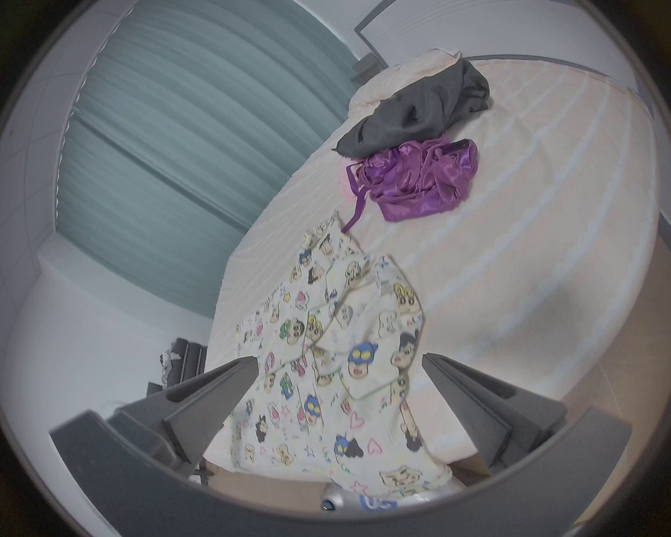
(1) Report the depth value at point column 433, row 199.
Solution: Depth: 10.2 inches.
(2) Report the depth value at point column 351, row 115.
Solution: Depth: 37.5 inches.
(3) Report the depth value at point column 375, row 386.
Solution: Depth: 7.6 inches.
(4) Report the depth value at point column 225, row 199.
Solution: Depth: 54.6 inches.
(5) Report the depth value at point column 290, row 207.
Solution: Depth: 32.2 inches.
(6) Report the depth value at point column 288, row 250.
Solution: Depth: 23.6 inches.
